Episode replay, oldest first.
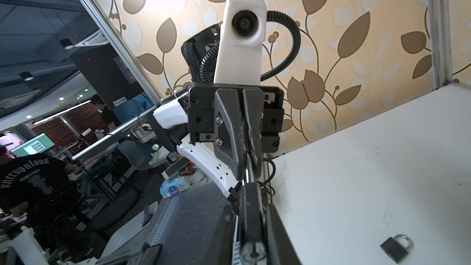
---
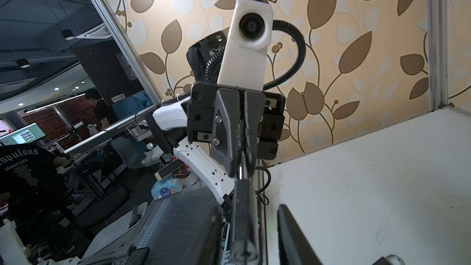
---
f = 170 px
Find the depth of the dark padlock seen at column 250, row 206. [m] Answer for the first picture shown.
Approximately 0.088 meters.
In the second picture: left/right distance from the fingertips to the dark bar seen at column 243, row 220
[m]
Left: 0.002 meters.
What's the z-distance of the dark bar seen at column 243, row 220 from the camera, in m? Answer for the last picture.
Approximately 0.079 meters.
